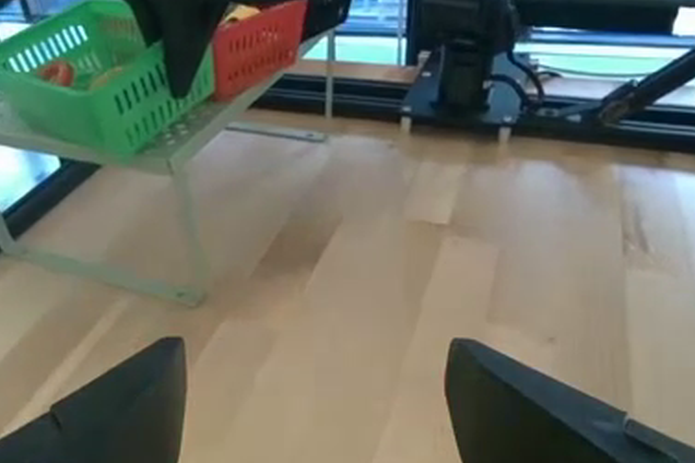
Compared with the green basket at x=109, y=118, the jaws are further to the right in the image.
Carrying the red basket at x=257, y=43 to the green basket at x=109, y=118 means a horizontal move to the left in the frame.
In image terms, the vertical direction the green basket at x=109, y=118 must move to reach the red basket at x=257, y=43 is up.
